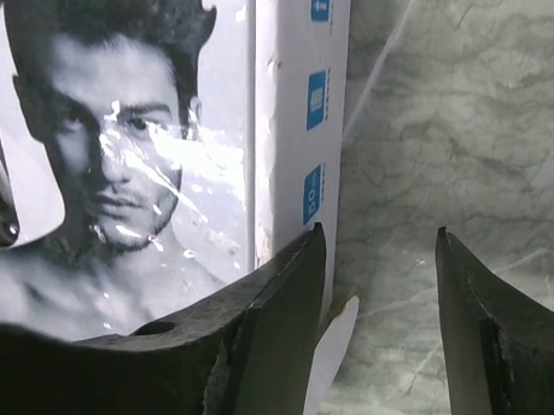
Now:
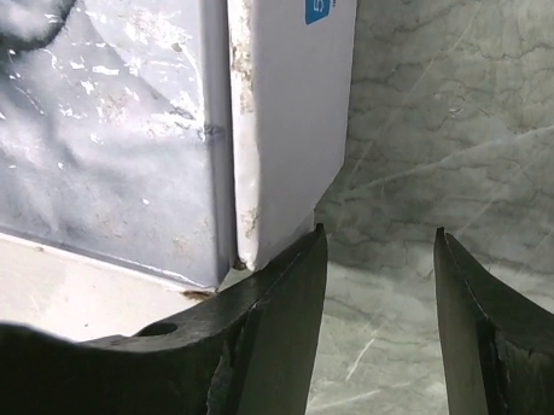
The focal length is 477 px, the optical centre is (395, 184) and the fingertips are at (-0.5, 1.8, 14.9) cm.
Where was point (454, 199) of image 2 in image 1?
[424, 328]
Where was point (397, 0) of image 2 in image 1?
[370, 184]
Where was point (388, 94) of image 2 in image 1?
[367, 250]
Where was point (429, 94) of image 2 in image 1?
[398, 250]
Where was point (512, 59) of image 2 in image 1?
[457, 224]
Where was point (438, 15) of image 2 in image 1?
[401, 194]
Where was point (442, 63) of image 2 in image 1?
[406, 227]
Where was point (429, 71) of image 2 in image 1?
[397, 233]
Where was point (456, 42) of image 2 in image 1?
[415, 213]
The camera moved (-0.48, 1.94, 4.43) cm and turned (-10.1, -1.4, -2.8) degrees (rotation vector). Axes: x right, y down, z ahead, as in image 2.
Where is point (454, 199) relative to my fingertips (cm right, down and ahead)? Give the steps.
In image 1: (424, 328)
Lens distortion: small
Corrected for the turn = (424, 328) rotated by (10.1, 1.4, 2.8) degrees = (430, 242)
Shift in y = 242 - 199 = 43 px
Pixels from centre = 242 - 184 = 58 px
Depth = (focal length * move down - pixels from centre * move ahead) / shift = (477 * 1.94 - 58 * 4.43) / 43 = (925.38 - 256.94) / 43 = 668.44 / 43 = 15.5 cm
Right of the camera = (x - centre x) * depth / focal length = (454 - 395) * 15.5 / 477 = 1.9 cm
Down from the camera = (y - centre y) * depth / focal length = (199 - 184) * 15.5 / 477 = 0.5 cm
Offset = (right, down, depth) - fingertips = (1.9, 0.5, 15.5) - (-0.5, 1.8, 14.9) = (2.4, -1.3, 0.6) cm
Would closing now pinch that exact spot? maybe
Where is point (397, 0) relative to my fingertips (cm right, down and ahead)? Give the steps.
In image 1: (370, 184)
Lens distortion: small
Corrected for the turn = (370, 184) rotated by (10.1, 1.4, 2.8) degrees = (384, 98)
Shift in y = 98 - 0 = 98 px
Pixels from centre = 98 - 184 = -86 px
Depth = (focal length * move down - pixels from centre * move ahead) / shift = (477 * 1.94 - (-86) * 4.43) / 98 = (925.38 - (-380.98)) / 98 = 1306.36 / 98 = 13.3 cm
Right of the camera = (x - centre x) * depth / focal length = (397 - 395) * 13.3 / 477 = 0.1 cm
Down from the camera = (y - centre y) * depth / focal length = (0 - 184) * 13.3 / 477 = -5.1 cm
Offset = (right, down, depth) - fingertips = (0.1, -5.1, 13.3) - (-0.5, 1.8, 14.9) = (0.6, -6.9, -1.6) cm
Would closing now pinch that exact spot? no
